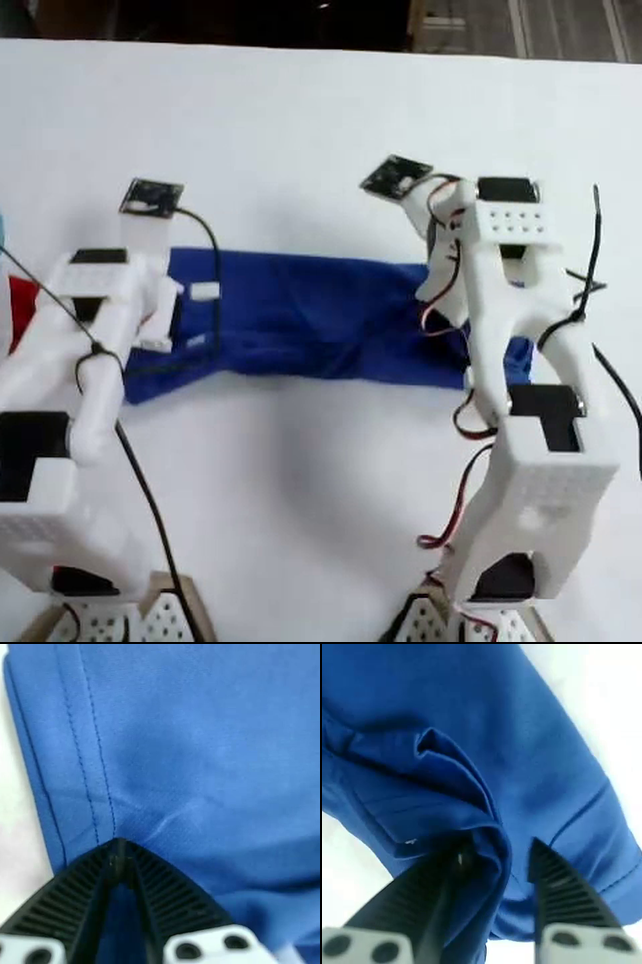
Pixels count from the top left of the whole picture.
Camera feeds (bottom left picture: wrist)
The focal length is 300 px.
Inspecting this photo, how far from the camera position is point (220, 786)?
114mm

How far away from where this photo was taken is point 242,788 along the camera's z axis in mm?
115

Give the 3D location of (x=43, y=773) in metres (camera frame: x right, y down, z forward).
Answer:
(-0.041, -0.011, 0.105)

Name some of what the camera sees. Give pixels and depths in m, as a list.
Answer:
- blue shirt (213, 744): 0.110 m

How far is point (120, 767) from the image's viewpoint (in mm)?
109

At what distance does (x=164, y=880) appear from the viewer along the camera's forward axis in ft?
0.318

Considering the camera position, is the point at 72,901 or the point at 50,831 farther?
the point at 50,831

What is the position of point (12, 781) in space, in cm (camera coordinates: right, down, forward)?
(-5.5, -0.9, 11.0)

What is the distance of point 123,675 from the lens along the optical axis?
10.1 cm

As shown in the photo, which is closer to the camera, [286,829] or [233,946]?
[233,946]

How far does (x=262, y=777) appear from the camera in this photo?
11.5 centimetres

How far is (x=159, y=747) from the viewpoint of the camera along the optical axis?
0.358 feet

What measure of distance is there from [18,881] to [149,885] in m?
0.063

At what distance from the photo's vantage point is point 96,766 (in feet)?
0.354

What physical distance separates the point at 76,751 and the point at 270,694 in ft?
0.232

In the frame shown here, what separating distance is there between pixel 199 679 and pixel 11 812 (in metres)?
0.085

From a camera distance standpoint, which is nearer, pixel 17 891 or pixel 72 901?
pixel 72 901

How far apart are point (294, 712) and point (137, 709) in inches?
2.18
